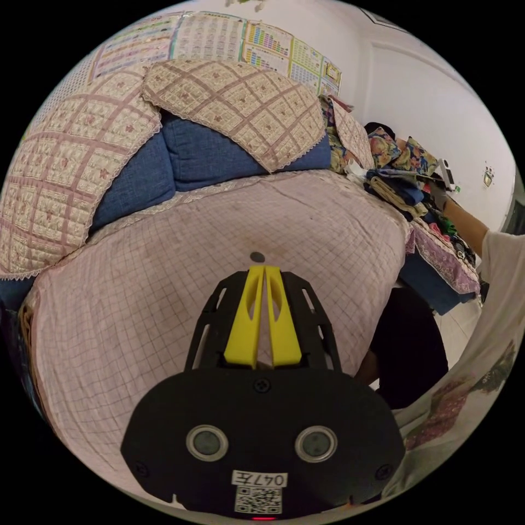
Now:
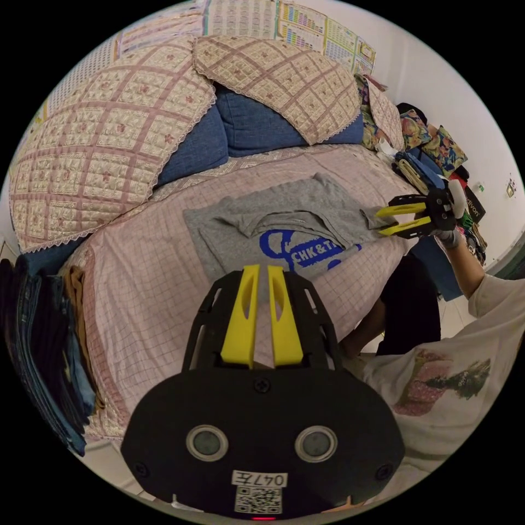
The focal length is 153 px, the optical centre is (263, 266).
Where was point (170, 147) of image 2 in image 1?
[105, 183]
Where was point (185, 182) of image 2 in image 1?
[122, 223]
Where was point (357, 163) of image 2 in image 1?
[325, 187]
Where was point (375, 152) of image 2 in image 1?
[345, 175]
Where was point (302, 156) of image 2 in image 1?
[257, 184]
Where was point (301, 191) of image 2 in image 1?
[247, 224]
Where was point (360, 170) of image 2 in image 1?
[328, 193]
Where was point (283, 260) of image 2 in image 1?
hidden
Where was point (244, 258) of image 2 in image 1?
[149, 327]
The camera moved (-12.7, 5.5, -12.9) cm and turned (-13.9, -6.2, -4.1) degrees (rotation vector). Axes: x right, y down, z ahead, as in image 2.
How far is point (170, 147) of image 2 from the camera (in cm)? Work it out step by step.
In image 1: (105, 183)
Lens distortion: too large to triangulate
Depth ≈ 38.3 cm
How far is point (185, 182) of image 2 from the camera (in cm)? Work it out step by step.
In image 1: (122, 223)
Lens distortion: too large to triangulate
Depth ≈ 51.8 cm
